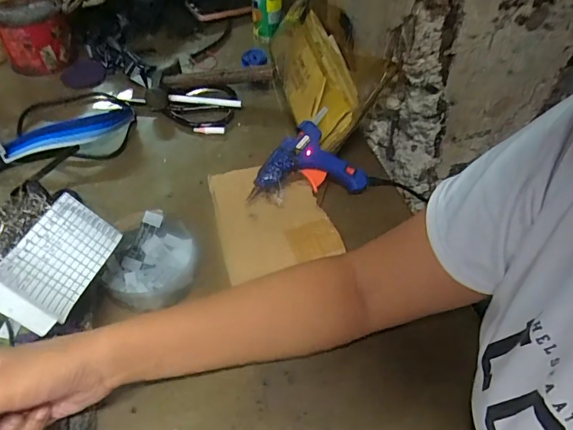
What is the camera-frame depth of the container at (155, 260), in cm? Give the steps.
Opposite edges: (179, 220), (128, 307)
Actual span across the line of sight: about 10.2 cm
Span in pixels = sqrt((179 - 128)^2 + (307 - 220)^2) = 101 px
Focal length: about 430 px
Distance from the camera = focal length * actual span / span in pixels = 430 * 10.2 / 101 = 43.4 cm
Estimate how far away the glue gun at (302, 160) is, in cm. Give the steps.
Opposite edges: (253, 182), (368, 182)
Actual span across the line of sight: about 13.5 cm
Span in pixels = 368 - 253 = 115 px
Distance from the camera = focal length * actual span / span in pixels = 430 * 13.5 / 115 = 50.5 cm
